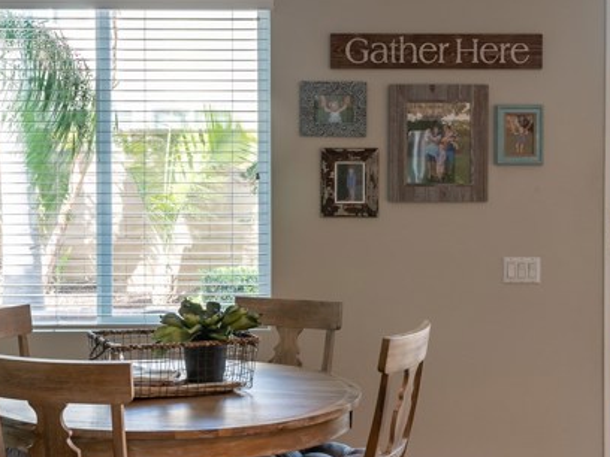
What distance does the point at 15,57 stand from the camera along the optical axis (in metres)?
3.45

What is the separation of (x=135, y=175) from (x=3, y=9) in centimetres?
88

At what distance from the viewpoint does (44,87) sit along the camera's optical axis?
11.3ft

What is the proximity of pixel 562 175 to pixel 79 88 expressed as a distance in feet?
6.77

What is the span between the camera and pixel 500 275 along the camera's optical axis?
135 inches

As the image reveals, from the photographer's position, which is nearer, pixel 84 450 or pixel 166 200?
pixel 84 450

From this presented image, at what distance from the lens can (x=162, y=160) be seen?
3474 mm

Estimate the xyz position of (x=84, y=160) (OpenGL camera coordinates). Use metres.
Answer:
(-0.93, 0.29, -3.46)

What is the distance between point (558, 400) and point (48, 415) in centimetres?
225

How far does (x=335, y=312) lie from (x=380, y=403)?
2.81 ft

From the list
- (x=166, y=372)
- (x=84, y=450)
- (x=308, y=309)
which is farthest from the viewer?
(x=308, y=309)

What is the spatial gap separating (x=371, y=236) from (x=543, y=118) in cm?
88

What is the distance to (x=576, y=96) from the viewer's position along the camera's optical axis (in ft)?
11.2

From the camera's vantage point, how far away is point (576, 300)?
3416 millimetres

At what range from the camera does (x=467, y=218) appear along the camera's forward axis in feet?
11.2

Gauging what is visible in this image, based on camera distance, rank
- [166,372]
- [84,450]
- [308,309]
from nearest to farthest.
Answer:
[84,450], [166,372], [308,309]

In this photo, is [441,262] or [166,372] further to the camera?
[441,262]

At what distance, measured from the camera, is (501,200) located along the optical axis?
3.41 meters

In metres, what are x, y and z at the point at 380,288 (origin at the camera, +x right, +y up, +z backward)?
(0.32, -0.25, -3.42)

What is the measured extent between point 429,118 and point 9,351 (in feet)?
6.50

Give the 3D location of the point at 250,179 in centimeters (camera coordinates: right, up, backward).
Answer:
(-23, 21, -348)

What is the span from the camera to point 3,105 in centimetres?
345
